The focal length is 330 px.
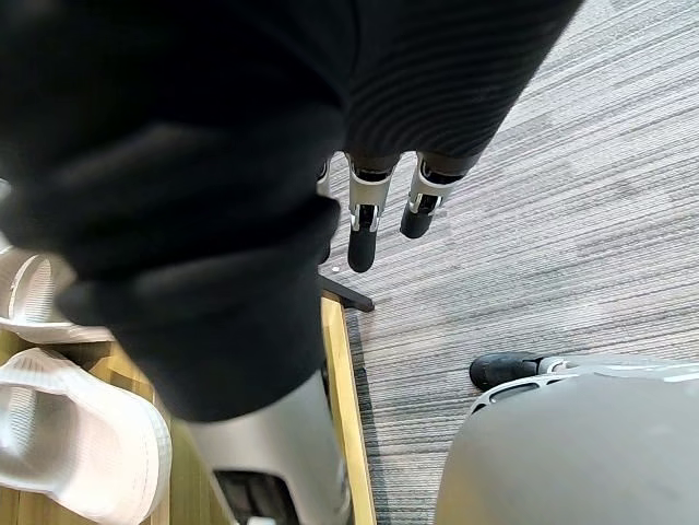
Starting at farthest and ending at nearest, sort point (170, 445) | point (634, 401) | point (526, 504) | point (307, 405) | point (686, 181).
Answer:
point (686, 181) > point (170, 445) > point (634, 401) > point (526, 504) > point (307, 405)

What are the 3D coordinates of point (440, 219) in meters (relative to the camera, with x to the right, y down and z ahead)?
(0.185, -0.107, 0.604)

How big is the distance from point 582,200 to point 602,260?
0.099 m

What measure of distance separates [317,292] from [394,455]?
58.6 cm

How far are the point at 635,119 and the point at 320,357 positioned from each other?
2.234 ft

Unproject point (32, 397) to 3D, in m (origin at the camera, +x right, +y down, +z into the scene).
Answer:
(-0.235, 0.092, 0.246)

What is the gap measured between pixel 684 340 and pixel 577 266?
154 mm

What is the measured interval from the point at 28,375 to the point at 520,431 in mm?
331

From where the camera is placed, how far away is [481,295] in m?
0.543

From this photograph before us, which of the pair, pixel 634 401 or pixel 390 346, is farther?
pixel 390 346

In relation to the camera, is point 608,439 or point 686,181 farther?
point 686,181

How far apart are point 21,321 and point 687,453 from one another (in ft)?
1.308

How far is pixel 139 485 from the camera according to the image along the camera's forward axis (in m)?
0.201

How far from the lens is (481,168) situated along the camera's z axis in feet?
1.939

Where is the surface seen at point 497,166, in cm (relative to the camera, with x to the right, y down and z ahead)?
(27.7, -19.5, 57.8)

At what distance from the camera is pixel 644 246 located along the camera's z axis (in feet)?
1.505

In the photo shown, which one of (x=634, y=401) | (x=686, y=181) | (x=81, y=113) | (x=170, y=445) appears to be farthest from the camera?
(x=686, y=181)

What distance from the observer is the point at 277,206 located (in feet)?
0.158

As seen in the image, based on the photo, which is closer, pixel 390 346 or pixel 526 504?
pixel 526 504

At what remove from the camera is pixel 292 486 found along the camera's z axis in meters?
0.061

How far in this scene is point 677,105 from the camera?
0.474m

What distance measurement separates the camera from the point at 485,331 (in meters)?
0.528

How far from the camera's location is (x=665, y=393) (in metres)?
0.119
